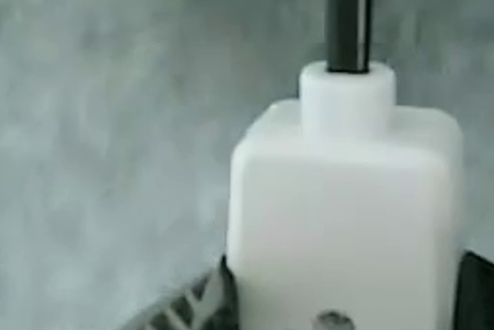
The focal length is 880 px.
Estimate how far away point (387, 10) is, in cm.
18.4
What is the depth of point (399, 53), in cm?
18.5
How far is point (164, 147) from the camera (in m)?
0.204
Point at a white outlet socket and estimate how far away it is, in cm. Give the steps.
Location: (346, 293)
Edges: (233, 272), (455, 272)
Span in the image = 455 - 233 = 222 px
Real span ~ 3.1 cm
Depth = focal length * real span / span in the image = 880 * 3.1 / 222 = 12.3 cm
